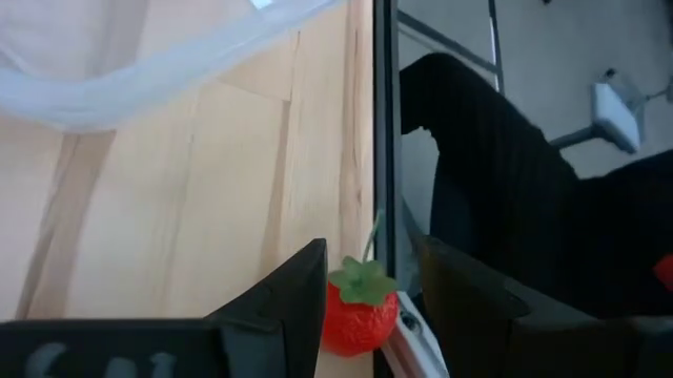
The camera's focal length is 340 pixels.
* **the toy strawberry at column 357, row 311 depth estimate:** 13.6 cm
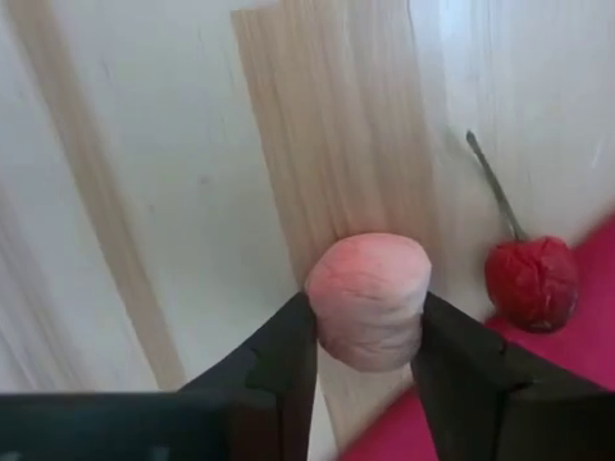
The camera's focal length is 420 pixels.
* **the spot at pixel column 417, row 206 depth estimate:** 9.9 cm
